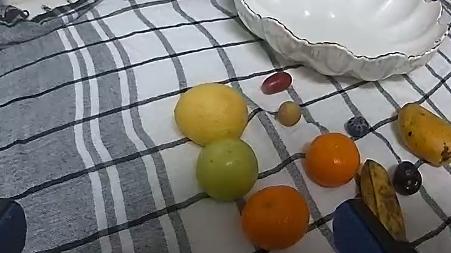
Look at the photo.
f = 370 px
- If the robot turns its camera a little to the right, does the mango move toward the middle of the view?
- Yes
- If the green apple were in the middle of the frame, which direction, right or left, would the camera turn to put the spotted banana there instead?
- Right
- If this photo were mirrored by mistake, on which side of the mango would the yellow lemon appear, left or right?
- Right
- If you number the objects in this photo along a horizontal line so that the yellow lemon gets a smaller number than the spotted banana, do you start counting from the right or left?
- Left
